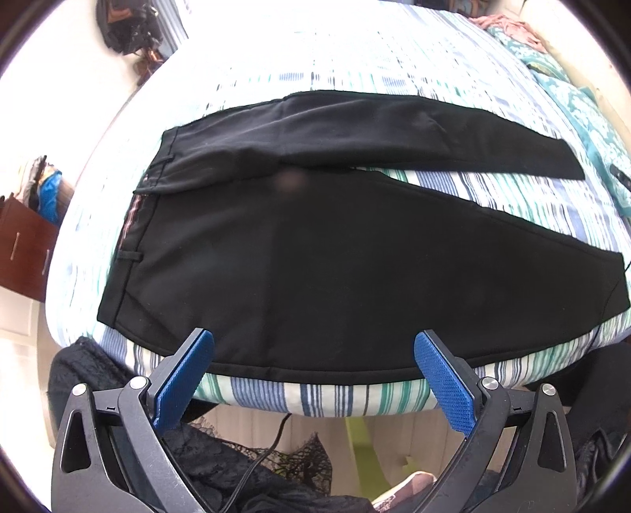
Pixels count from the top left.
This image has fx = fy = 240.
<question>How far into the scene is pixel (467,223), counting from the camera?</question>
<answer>The depth is 23.2 centimetres.</answer>
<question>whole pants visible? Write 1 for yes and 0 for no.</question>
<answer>1</answer>
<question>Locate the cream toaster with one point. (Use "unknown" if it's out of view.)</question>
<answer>unknown</answer>
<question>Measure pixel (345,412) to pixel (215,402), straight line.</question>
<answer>I get 13.8 centimetres.</answer>
